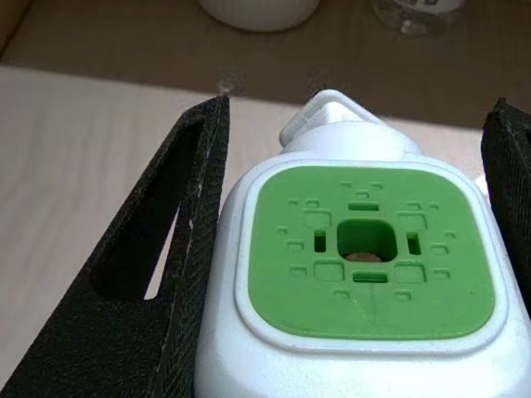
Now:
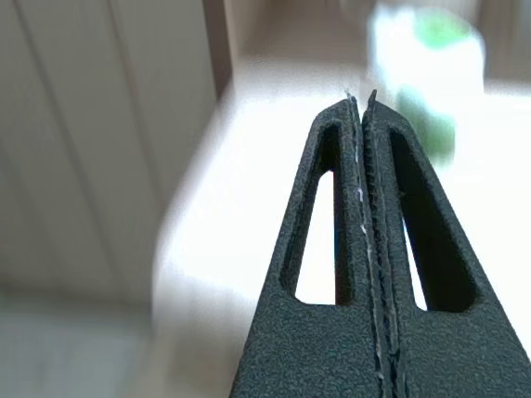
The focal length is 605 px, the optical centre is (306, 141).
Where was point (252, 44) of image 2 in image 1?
[14, 39]
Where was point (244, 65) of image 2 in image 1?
[3, 71]
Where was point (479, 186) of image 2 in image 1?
hidden
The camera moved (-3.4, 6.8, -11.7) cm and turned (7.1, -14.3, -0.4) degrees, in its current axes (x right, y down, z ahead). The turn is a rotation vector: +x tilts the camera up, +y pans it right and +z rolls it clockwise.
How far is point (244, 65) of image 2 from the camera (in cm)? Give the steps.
In image 1: (3, 71)
Lens distortion: small
Corrected for the turn = (3, 71) rotated by (-7.1, 14.3, 0.4) degrees = (176, 148)
Parallax in y = 148 − 65 = 83 px
Pixels from centre = 148 − 141 = 7 px
Depth = (focal length × move down − pixels from centre × move ahead) ÷ parallax = (605 × 6.8 − 7 × (-11.7)) ÷ 83 = (4114 − (-81.9)) ÷ 83 = 4195.9 ÷ 83 = 50.6 cm
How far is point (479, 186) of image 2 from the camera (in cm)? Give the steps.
In image 1: hidden, so can't triangulate
Estimated depth ≈ 39.4 cm
